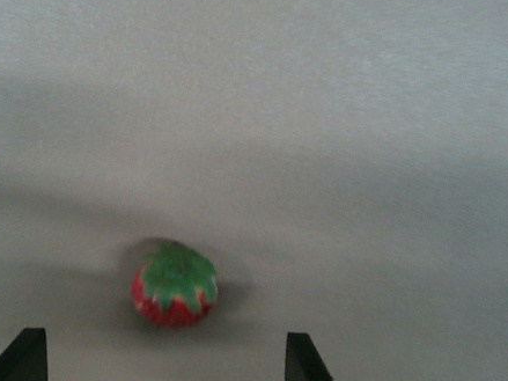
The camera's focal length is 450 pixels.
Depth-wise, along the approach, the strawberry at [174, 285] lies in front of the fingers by 0.005 meters.
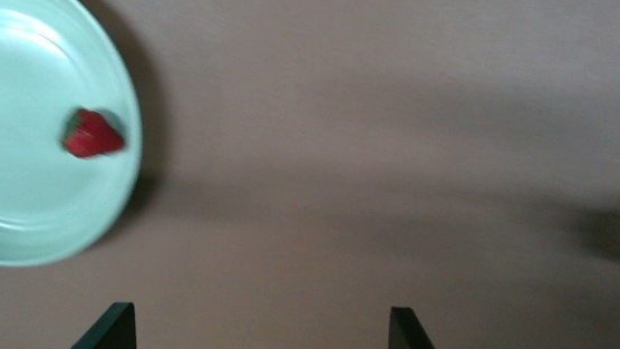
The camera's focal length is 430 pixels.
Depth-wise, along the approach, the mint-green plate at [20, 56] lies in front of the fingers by 0.121 meters.
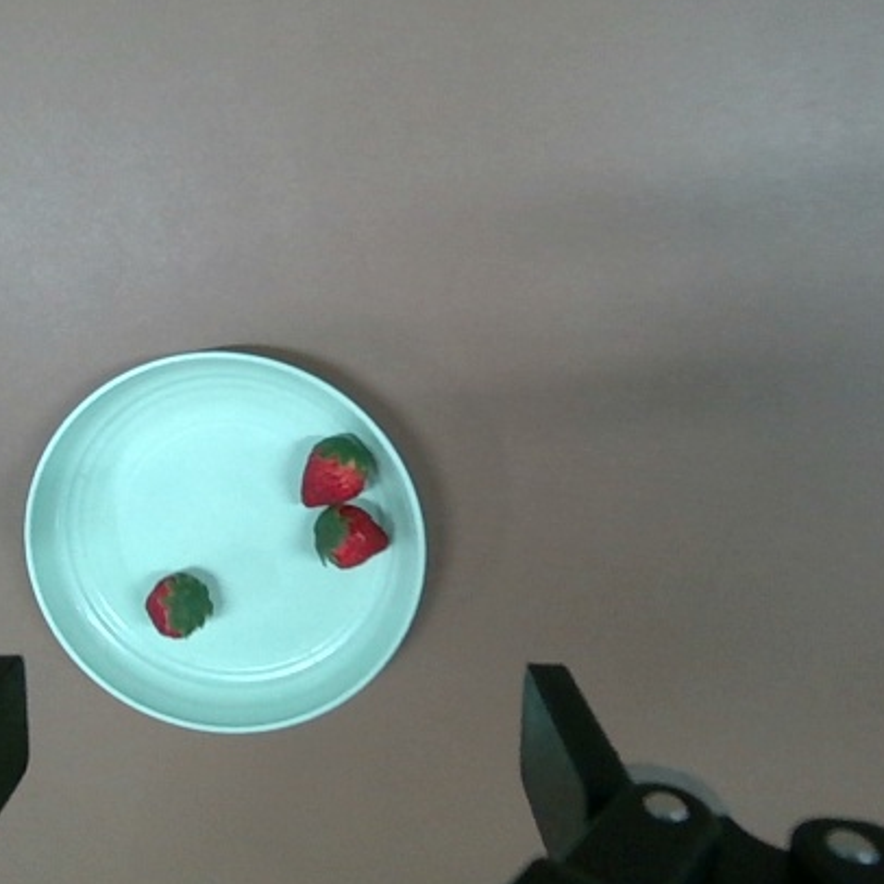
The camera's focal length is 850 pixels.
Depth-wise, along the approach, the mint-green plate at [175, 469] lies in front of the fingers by 0.265 meters.
